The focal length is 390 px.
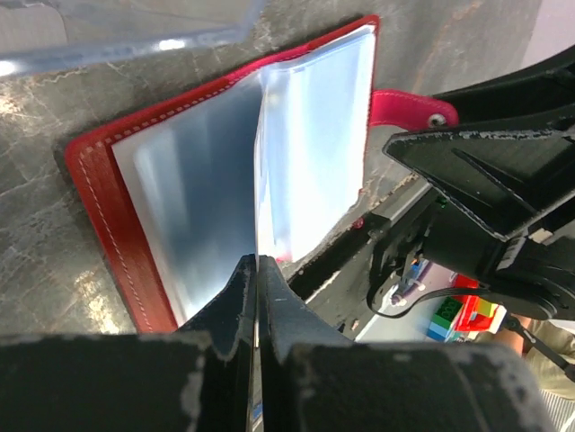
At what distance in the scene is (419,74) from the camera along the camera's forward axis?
26.5 cm

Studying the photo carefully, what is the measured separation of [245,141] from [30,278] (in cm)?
8.5

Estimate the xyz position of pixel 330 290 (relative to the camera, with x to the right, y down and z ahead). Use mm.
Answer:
(30, 53, 281)

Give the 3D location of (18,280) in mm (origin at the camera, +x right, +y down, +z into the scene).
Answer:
(-74, 18, 102)

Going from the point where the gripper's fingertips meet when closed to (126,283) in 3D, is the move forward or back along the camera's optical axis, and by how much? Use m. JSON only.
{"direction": "back", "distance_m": 0.018}

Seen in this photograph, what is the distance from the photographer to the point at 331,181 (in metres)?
0.199

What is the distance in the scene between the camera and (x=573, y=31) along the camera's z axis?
0.480 m

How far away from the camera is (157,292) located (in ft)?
0.462

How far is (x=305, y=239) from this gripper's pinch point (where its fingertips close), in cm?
5.4

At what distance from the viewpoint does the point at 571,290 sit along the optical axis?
0.972ft

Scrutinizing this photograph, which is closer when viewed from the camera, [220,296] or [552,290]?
[220,296]

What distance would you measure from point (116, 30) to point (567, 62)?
20.9 centimetres

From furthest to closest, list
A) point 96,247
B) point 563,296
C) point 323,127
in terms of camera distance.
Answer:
point 563,296, point 323,127, point 96,247

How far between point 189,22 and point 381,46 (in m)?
0.129

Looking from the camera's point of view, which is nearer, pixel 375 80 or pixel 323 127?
pixel 323 127

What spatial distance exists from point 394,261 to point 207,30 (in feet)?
0.910

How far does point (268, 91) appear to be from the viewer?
0.148m

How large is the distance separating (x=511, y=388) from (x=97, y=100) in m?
0.108

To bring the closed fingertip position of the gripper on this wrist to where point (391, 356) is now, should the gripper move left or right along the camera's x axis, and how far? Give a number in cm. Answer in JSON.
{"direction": "right", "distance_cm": 2.0}

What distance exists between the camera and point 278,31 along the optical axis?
14.7 centimetres

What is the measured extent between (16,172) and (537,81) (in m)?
0.234

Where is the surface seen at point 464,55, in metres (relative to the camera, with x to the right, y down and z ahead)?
(0.142, -0.130, 0.323)

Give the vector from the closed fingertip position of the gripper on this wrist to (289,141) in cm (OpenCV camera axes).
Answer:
(1.2, -5.0, 1.2)

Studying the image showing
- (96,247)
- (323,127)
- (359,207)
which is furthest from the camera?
(359,207)

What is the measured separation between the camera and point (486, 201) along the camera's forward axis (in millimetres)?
214

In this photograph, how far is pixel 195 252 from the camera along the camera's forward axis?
0.488 feet

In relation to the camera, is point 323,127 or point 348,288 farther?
point 348,288
